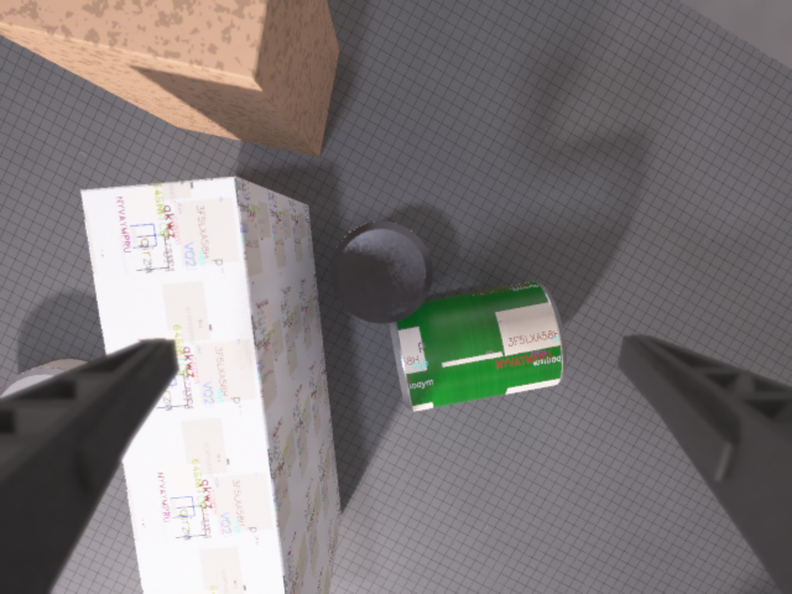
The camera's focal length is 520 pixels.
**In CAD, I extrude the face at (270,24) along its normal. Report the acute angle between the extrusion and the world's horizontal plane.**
0°

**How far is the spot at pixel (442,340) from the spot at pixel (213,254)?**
7 inches

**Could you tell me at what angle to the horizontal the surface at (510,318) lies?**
34°

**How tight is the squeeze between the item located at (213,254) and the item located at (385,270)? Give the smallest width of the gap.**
1 inch

